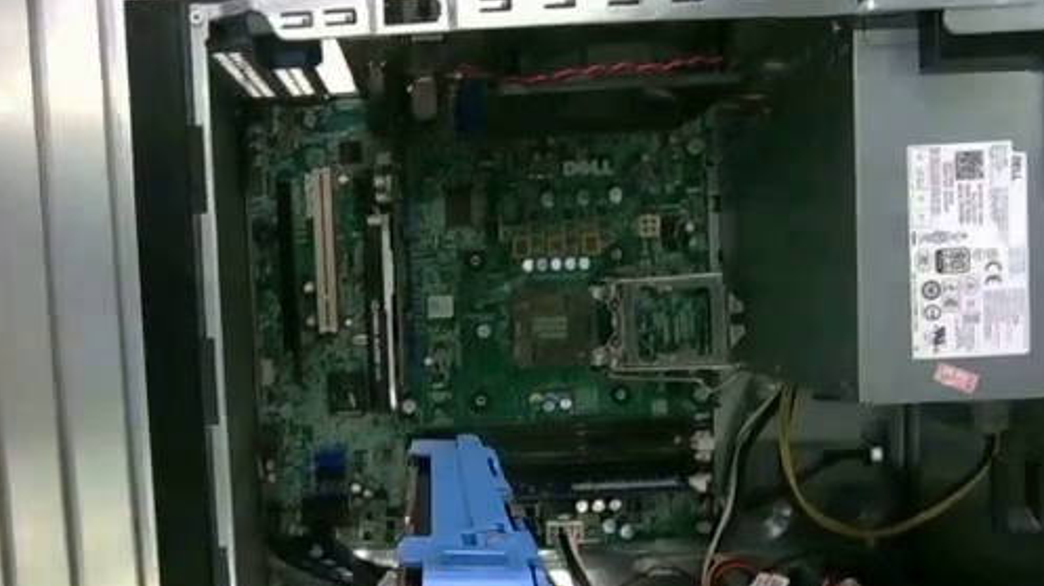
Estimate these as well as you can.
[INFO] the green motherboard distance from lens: 18 in
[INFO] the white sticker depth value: 12 in
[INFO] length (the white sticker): 3 in
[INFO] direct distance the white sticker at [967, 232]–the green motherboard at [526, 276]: 8 in
